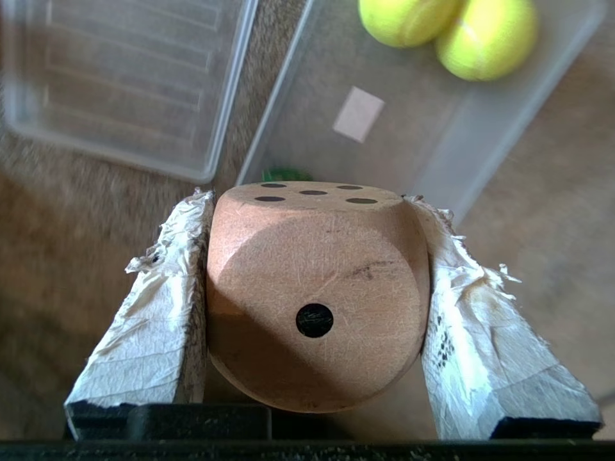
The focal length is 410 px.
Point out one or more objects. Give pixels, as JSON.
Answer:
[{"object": "beige die", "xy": [318, 295]}]

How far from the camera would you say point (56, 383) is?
1.708 feet

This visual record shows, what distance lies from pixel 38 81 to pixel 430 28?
33.4 centimetres

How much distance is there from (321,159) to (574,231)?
0.296 m

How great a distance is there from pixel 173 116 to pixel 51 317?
0.977 feet

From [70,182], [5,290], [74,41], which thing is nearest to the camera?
[74,41]

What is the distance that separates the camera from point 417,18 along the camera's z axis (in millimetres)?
302

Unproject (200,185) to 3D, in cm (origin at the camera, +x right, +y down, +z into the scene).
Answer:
(-10.8, -4.5, 40.7)

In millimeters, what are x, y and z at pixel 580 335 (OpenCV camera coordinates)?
(348, 136, 555)

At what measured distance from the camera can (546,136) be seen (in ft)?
1.367

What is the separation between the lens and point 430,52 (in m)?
0.369

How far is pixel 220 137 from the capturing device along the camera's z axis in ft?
1.261

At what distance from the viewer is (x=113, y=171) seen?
394 mm

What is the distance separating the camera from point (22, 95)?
353 millimetres

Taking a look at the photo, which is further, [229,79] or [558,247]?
[558,247]

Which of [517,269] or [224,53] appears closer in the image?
[224,53]

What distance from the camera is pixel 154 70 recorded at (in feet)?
1.160

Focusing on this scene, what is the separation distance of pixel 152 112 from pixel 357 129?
0.191m
